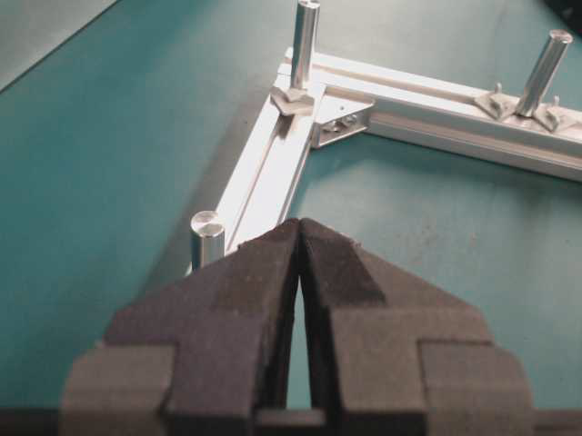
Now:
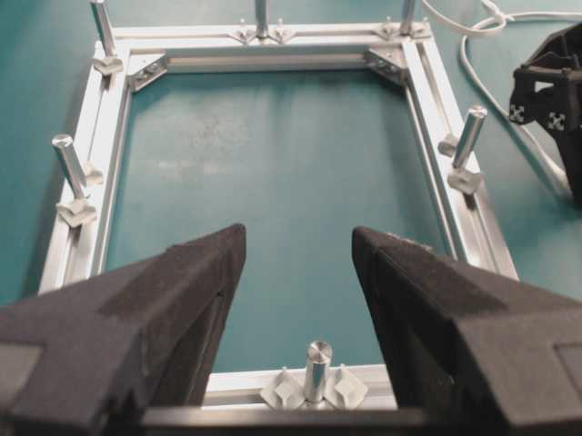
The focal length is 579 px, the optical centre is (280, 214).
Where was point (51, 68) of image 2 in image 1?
[209, 84]
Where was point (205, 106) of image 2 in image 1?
[413, 196]
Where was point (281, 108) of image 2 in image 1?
[530, 228]
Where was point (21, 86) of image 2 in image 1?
[163, 98]
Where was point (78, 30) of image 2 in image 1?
[257, 44]
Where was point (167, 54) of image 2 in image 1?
[376, 105]
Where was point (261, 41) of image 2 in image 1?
[519, 121]
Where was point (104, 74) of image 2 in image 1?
[282, 113]
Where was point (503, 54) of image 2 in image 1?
out of view
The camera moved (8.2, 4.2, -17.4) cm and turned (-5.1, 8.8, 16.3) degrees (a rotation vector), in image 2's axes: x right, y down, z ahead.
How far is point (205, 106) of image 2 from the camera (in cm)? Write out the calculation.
Same point in image 1: (413, 196)
Lens distortion: small
Without the rotation = (413, 196) rotated by (5.1, -8.8, -16.3) degrees = (306, 122)
Parallax in x = 306 - 205 = 101 px
Pixels from centre = 306 - 280 = 26 px
Depth = (focal length × move right - pixels from centre × move ahead) / parallax = (579 × 8.2 - 26 × (-17.4)) / 101 = (4747.8 - (-452.4)) / 101 = 5200.2 / 101 = 51.5 cm
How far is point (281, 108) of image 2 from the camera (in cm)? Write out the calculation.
Same point in image 1: (530, 228)
Lens distortion: small
Without the rotation = (530, 228) rotated by (5.1, -8.8, -16.3) degrees = (420, 122)
Parallax in x = 420 - 281 = 139 px
Pixels from centre = 420 - 280 = 140 px
Depth = (focal length × move right - pixels from centre × move ahead) / parallax = (579 × 8.2 - 140 × (-17.4)) / 139 = (4747.8 - (-2436)) / 139 = 7183.8 / 139 = 51.7 cm
